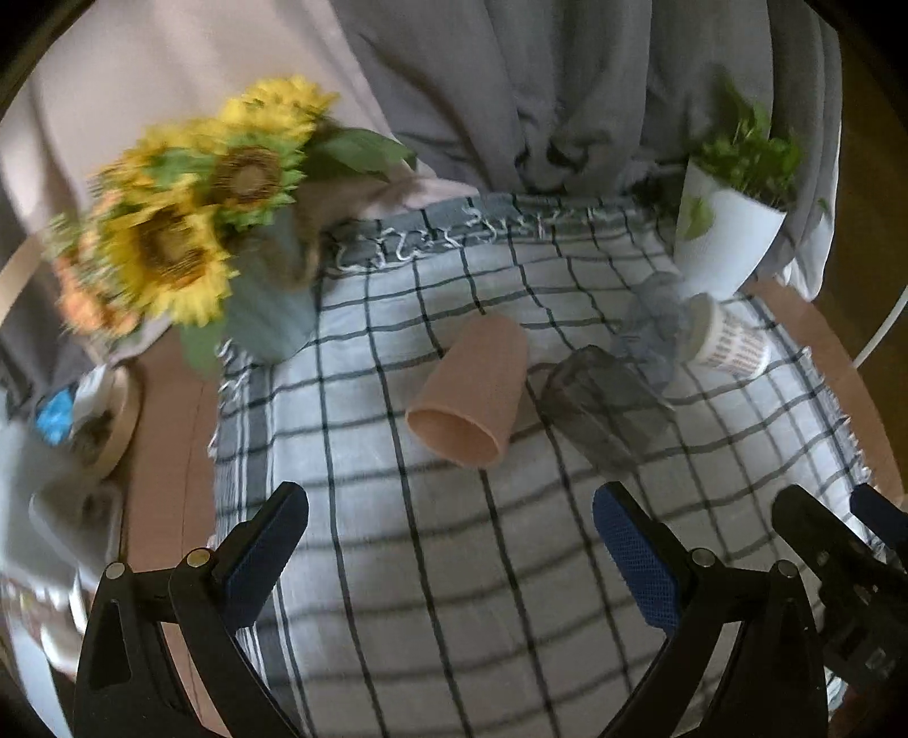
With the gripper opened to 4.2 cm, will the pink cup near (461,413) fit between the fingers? No.
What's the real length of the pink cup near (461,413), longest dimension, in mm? 119 mm.
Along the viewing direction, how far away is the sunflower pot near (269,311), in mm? 285 mm.
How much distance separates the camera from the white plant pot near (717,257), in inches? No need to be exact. 12 in.
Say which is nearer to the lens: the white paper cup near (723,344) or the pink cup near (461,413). The pink cup.
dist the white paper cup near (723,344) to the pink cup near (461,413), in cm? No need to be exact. 26 cm.
